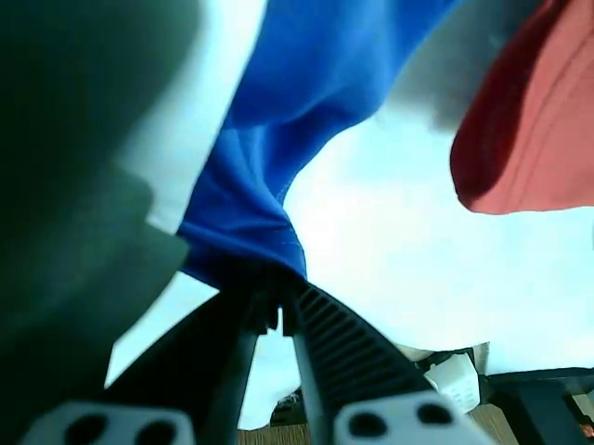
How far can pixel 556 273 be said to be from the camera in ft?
0.694

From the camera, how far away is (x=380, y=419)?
75mm

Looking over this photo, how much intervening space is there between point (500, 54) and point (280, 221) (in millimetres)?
78

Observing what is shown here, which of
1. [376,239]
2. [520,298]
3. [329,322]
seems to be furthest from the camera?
[520,298]

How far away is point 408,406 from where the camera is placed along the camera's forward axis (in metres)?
0.078

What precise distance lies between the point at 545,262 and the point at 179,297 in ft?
0.562

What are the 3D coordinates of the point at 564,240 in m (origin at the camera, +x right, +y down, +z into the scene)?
(0.123, 0.008, 0.193)

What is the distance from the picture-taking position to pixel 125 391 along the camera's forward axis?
0.270 ft

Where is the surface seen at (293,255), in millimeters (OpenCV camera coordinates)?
(-1, 10, 128)

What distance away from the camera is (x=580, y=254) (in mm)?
204

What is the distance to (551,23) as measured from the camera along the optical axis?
108 mm

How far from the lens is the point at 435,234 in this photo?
0.572 ft

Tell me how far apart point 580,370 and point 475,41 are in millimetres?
300

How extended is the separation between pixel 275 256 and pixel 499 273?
0.431ft

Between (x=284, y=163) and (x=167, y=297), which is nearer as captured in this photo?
(x=284, y=163)

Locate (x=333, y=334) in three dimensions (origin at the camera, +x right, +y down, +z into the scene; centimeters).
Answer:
(0.9, 2.8, 10.3)

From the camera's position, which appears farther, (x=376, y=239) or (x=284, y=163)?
(x=376, y=239)

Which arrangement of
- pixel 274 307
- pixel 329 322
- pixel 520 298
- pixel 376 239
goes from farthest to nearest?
pixel 520 298 → pixel 376 239 → pixel 274 307 → pixel 329 322

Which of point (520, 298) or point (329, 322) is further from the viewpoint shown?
point (520, 298)

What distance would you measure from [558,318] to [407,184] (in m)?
0.162

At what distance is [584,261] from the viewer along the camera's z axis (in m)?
0.209

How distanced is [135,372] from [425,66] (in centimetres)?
11.0

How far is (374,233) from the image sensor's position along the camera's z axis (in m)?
0.168
